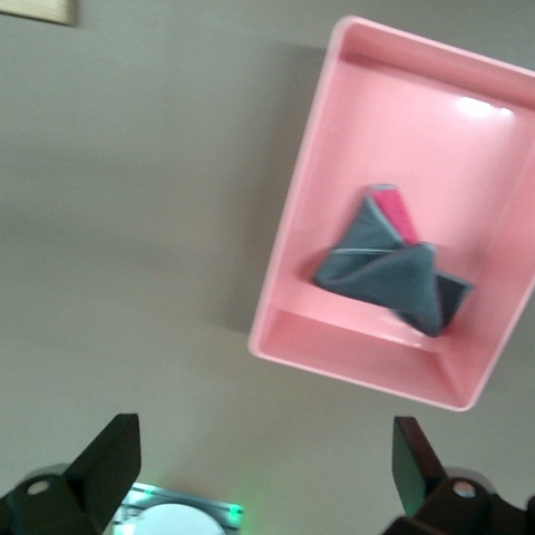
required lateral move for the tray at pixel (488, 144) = right
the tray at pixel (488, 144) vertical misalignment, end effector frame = 15.8cm up
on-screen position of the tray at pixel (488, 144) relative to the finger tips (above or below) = above
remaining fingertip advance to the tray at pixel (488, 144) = 31.0cm
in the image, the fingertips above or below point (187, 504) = above
